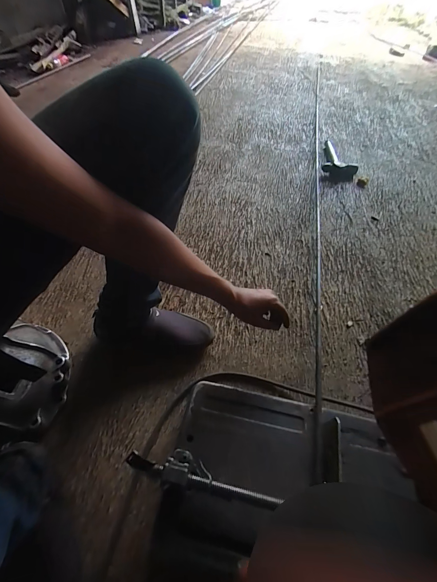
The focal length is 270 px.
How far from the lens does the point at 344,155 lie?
4.070 feet

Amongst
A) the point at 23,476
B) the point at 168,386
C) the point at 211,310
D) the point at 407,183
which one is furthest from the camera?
the point at 407,183

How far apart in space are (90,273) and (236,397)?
539 millimetres

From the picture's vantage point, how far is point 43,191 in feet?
0.79

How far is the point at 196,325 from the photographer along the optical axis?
62.7 centimetres

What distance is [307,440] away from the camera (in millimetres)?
471

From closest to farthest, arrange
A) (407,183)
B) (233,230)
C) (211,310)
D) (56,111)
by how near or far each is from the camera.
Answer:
(56,111), (211,310), (233,230), (407,183)

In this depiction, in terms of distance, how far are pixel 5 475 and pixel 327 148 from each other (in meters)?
1.46

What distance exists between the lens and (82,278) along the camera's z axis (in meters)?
0.76

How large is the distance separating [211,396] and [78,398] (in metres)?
0.28

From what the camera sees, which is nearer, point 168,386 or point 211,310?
point 168,386

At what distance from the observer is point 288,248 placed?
0.87 metres

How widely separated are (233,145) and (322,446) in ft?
4.13

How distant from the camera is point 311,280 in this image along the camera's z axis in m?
0.79

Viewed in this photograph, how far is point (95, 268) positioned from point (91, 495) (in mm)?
545

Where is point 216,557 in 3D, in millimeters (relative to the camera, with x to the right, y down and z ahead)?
(-2, 377, 380)

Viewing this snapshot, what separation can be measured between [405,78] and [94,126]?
261.4 centimetres

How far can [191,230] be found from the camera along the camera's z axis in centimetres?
91.0

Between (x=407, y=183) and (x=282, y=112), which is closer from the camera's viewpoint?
(x=407, y=183)

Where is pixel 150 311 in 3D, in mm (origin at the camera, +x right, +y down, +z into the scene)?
(-146, 44, 583)

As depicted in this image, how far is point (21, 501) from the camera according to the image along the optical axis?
1.062 feet

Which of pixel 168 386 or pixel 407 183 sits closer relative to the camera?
pixel 168 386

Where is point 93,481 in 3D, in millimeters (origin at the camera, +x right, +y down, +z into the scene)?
(-220, 336, 474)
